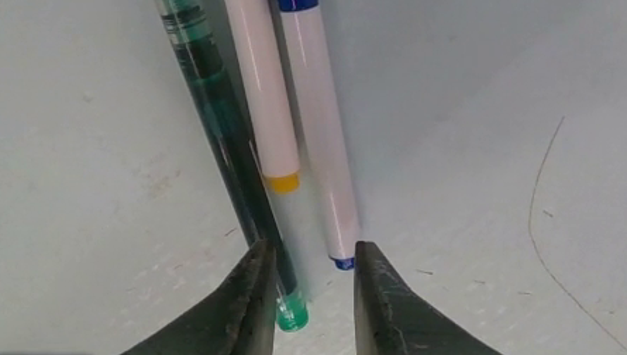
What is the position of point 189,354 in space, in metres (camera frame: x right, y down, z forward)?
(-0.016, 0.023, 0.080)

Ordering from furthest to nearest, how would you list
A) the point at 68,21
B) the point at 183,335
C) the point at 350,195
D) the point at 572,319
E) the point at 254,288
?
the point at 572,319 > the point at 350,195 > the point at 68,21 > the point at 254,288 > the point at 183,335

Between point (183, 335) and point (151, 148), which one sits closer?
point (183, 335)

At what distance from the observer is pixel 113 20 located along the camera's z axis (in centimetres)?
13.8

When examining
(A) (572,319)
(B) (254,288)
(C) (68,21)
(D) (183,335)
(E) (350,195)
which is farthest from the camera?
(A) (572,319)

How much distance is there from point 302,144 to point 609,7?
0.278 feet

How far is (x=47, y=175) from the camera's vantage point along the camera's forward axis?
153 millimetres

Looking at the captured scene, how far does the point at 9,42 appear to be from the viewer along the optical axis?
0.452 feet

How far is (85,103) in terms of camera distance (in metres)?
0.146

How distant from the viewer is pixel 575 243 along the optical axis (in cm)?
18.2

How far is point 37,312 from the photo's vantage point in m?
0.171

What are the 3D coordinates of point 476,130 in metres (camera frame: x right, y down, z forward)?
(0.044, -0.013, 0.161)

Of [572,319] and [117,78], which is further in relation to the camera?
[572,319]

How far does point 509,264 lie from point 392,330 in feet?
0.343

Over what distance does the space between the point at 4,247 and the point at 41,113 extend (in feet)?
0.132

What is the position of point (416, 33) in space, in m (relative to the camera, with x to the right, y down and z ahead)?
(0.025, -0.035, 0.147)

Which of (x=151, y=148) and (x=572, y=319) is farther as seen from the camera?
(x=572, y=319)

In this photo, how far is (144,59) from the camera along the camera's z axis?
0.143 metres

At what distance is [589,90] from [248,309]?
0.112m

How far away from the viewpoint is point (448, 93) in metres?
0.155

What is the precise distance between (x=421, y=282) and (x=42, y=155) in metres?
0.110

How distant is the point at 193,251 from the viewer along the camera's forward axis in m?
0.168

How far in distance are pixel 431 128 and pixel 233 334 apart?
0.090 meters
